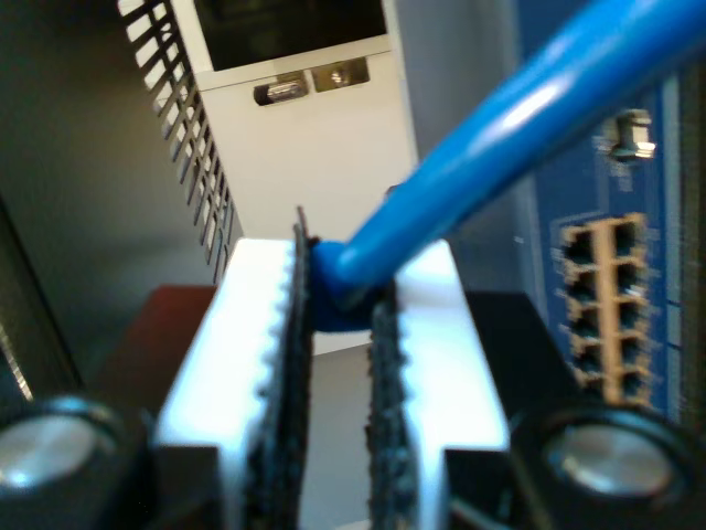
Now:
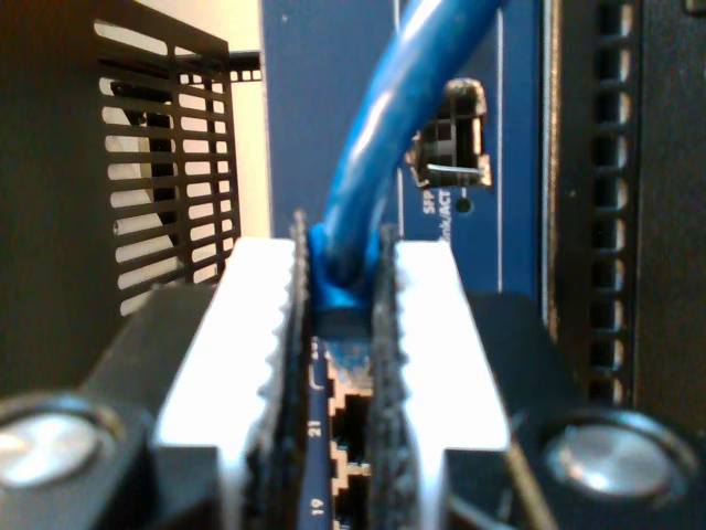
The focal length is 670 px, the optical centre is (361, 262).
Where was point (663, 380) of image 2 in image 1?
out of view
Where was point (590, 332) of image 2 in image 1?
out of view
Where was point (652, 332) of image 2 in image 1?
out of view
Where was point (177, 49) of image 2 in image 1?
out of view
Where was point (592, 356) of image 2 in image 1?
out of view
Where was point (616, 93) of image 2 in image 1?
out of view
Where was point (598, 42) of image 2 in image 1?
out of view
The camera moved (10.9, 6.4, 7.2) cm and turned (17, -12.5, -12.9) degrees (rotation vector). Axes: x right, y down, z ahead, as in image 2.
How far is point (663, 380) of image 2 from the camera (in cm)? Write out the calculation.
In image 1: out of view, so can't triangulate
Estimated depth ≈ 9.6 cm
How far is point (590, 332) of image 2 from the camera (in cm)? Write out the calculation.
In image 1: out of view, so can't triangulate
Estimated depth ≈ 9.7 cm
